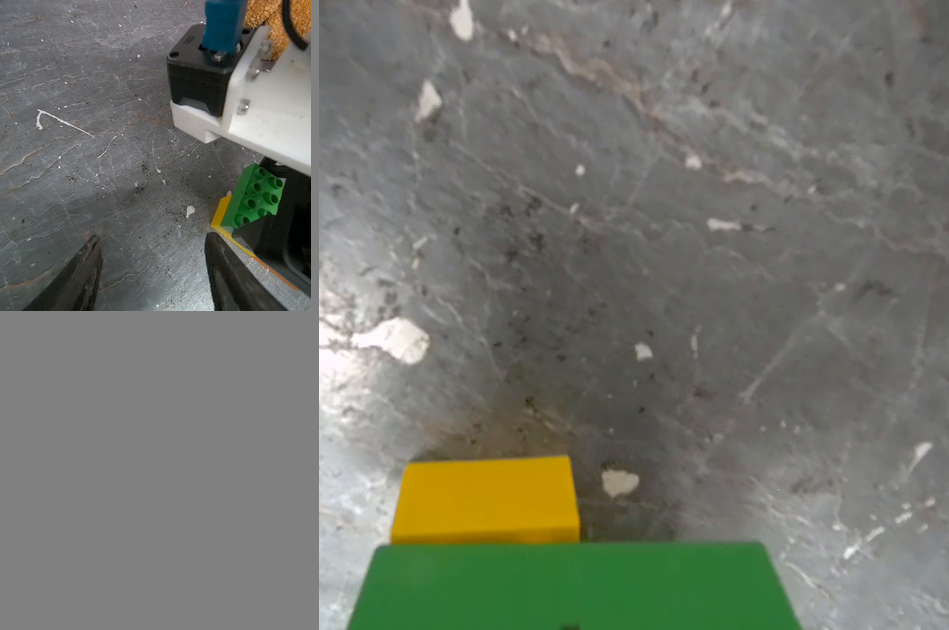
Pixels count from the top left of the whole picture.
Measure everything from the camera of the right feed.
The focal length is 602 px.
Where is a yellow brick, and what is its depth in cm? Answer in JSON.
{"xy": [486, 499], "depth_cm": 11.2}
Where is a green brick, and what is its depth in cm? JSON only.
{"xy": [570, 592], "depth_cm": 9.8}
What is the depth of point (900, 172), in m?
0.106
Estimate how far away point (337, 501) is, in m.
0.118
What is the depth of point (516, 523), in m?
0.109
